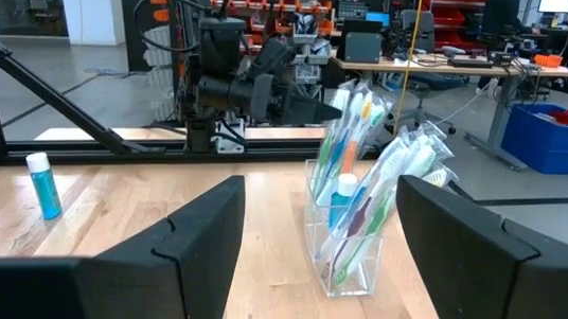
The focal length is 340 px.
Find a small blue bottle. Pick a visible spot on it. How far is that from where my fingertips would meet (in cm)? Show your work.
Where the fingertips would meet: pixel (320, 188), depth ~ 10.9 cm
Small blue bottle: pixel (37, 159), depth ~ 44.8 cm
Ahead = object depth - fingertip depth = 44.8 - 10.9 = 33.9 cm
Right of the fingertips ~ -34.1 cm
Down from the fingertips ~ 2.1 cm
Distance = sqrt(ahead**2 + right**2 + down**2) = sqrt(33.9**2 + (-34.1)**2 + 2.1**2) = 48.1 cm
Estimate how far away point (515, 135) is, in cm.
272.5
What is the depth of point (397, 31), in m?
2.483
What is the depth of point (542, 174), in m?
2.541
